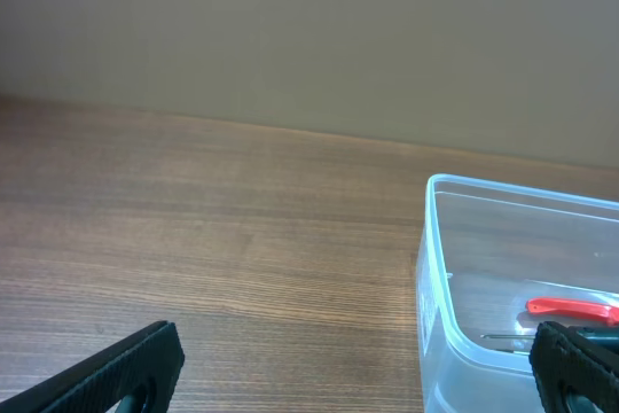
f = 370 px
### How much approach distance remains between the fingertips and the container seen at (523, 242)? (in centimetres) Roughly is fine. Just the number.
23

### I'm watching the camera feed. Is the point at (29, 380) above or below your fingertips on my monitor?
below

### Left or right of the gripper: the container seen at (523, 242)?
right

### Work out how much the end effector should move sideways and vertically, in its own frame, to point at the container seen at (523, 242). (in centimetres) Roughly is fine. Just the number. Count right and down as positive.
(15, 11)

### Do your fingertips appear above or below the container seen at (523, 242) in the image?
below

